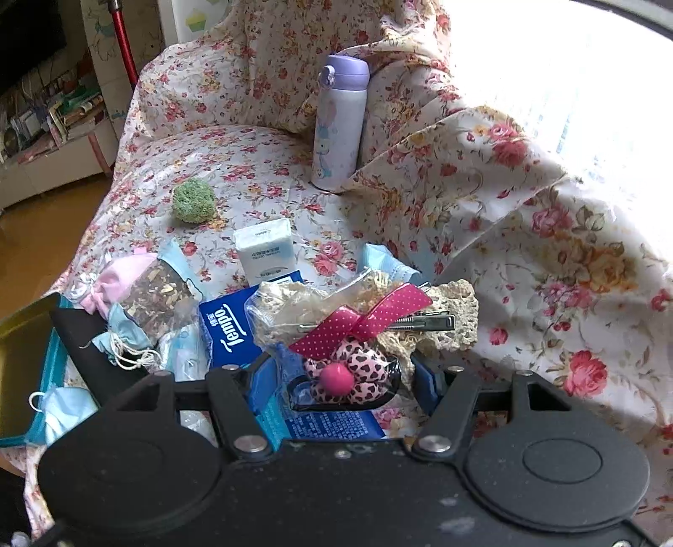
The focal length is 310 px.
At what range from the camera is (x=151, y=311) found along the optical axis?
237 millimetres

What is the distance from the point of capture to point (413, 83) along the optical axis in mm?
313

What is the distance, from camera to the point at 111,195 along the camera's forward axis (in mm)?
467

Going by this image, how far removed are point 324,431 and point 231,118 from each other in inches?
27.09

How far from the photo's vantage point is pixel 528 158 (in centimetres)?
17.2

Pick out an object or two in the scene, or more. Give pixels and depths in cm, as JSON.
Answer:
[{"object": "green pom-pom", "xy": [194, 205], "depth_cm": 35.9}, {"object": "purple-capped bottle", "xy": [340, 125], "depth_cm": 36.2}, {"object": "floral-covered sofa", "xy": [252, 168], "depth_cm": 47.8}, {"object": "white tissue pack", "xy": [267, 248], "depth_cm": 27.1}, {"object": "blue Tempo tissue pack", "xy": [229, 328], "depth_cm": 22.5}, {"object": "sachet pouch", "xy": [155, 294], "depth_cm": 24.7}]

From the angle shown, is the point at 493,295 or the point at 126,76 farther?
the point at 126,76

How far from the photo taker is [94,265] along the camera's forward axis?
34.7 cm

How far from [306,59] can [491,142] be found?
45.6 centimetres

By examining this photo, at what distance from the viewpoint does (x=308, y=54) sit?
0.472m

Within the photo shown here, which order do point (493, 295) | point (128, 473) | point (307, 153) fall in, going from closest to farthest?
point (128, 473) < point (493, 295) < point (307, 153)

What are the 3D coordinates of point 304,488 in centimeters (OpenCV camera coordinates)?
(-0.7, 3.6, 4.4)

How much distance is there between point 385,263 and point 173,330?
0.196 meters

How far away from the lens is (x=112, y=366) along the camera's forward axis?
211mm

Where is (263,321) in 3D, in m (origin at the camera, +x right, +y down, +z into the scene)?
(-0.035, 0.019, 0.132)

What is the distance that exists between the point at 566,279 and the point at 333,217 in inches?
11.66

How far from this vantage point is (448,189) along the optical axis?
24.0 cm

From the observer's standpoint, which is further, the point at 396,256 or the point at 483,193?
the point at 396,256
